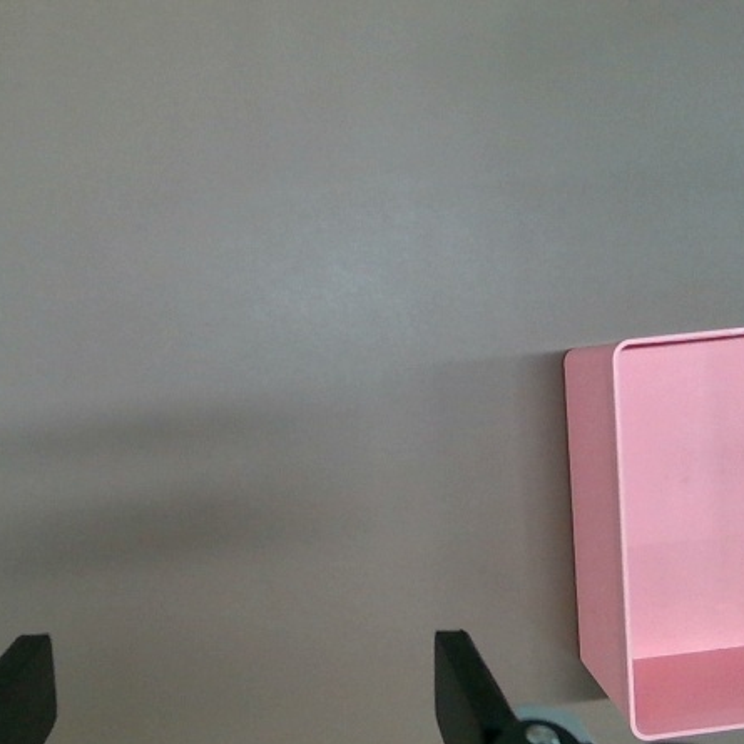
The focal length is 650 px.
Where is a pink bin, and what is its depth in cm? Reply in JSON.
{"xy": [693, 427], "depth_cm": 58.9}
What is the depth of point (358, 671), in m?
0.59
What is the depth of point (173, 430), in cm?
56.8
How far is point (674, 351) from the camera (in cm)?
58.2
